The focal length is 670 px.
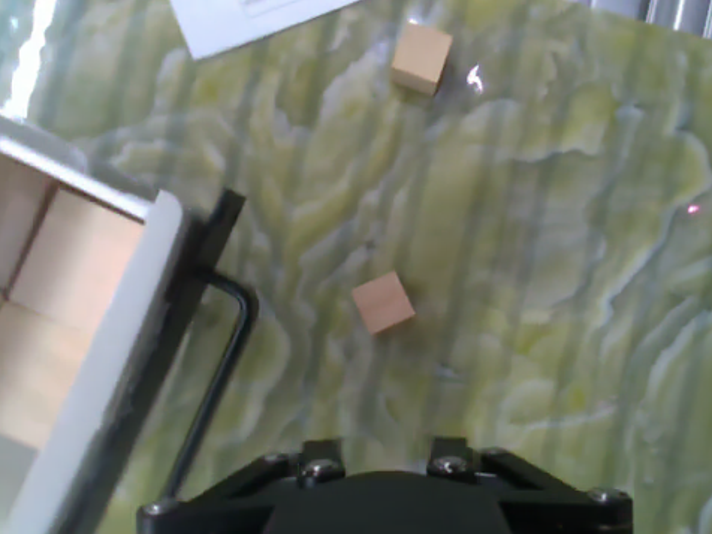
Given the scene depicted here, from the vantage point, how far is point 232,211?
271mm

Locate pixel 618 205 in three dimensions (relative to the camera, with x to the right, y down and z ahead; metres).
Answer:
(0.170, -0.040, 0.427)

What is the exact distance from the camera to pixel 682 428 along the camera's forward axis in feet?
1.386

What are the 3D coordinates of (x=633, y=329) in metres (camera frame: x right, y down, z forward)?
(0.178, 0.040, 0.425)

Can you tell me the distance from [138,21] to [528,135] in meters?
0.257

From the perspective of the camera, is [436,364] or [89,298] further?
[436,364]

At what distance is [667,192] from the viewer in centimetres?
42.7

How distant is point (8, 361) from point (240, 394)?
17.0 centimetres

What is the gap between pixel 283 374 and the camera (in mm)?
428

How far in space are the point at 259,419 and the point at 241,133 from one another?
180 mm

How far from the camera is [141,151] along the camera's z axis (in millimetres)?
433

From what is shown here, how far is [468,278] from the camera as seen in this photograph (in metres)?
0.428

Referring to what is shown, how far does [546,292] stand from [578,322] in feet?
0.091

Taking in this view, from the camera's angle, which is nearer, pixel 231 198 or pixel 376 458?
pixel 231 198

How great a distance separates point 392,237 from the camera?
1.408ft

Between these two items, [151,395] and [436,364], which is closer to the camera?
[151,395]

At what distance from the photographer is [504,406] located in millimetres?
425

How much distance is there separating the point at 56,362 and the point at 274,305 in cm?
16.8

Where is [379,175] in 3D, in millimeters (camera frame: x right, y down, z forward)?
(15, -58, 430)

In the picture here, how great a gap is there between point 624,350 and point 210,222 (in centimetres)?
28.7

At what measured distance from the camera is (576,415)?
0.424m
